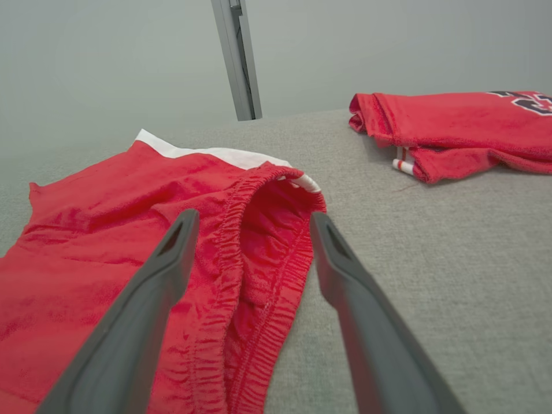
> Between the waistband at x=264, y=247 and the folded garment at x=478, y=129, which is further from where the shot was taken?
My answer is the folded garment.
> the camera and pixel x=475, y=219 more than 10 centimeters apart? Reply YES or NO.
YES
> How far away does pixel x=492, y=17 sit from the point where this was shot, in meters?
Roughly 0.557 meters from the viewpoint.
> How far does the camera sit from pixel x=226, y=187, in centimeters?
Close to 21.6 centimeters.
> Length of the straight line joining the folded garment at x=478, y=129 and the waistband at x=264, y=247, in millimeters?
My estimate is 208 millimeters.
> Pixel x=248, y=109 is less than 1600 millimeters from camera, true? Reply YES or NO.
YES
